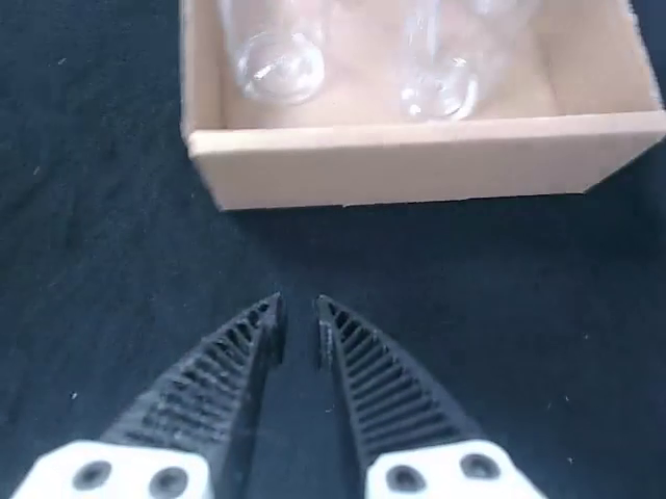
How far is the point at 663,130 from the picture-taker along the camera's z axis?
14.5 centimetres

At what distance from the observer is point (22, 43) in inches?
8.00

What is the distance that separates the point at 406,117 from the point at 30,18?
0.170 metres

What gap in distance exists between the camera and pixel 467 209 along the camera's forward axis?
0.620 ft

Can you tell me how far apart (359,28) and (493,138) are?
0.102 meters

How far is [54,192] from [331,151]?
117mm

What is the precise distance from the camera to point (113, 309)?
172 millimetres

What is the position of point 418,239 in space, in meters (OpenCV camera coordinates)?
(0.036, -0.002, 0.184)

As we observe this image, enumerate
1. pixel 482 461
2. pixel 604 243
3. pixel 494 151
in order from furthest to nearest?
pixel 604 243 → pixel 494 151 → pixel 482 461

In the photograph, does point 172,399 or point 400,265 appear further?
point 400,265

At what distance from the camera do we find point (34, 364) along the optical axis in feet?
0.546

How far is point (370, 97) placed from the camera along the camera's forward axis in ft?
0.657

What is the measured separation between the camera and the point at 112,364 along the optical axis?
0.168m

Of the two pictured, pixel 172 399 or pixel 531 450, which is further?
pixel 531 450

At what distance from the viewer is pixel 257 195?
17.2 centimetres

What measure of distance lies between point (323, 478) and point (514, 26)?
0.204 metres

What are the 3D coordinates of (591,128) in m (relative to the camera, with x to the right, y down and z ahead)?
(0.080, -0.035, 0.143)

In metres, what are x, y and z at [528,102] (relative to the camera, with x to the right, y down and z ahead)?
(0.085, -0.060, 0.202)

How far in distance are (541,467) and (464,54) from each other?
167 millimetres

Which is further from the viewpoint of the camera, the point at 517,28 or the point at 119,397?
the point at 517,28

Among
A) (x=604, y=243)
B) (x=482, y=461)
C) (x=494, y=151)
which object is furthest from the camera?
(x=604, y=243)

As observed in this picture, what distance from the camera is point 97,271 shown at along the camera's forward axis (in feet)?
0.577

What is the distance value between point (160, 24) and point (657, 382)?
9.67 inches
